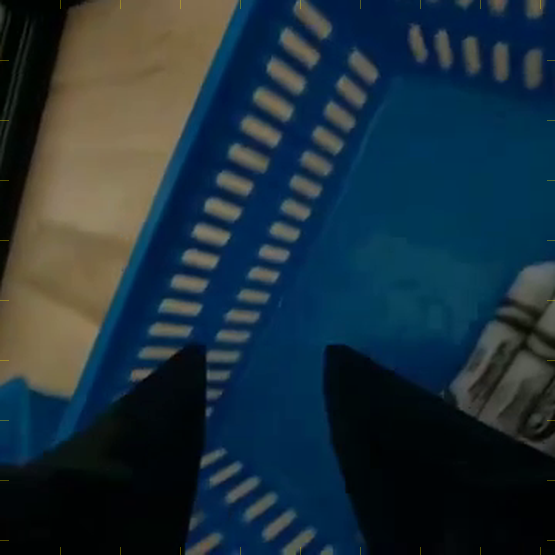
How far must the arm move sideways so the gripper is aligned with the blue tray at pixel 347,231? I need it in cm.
right by 2.8

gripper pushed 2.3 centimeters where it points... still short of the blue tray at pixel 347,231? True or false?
true

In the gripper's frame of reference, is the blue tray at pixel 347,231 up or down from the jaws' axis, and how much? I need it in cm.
up by 1.6

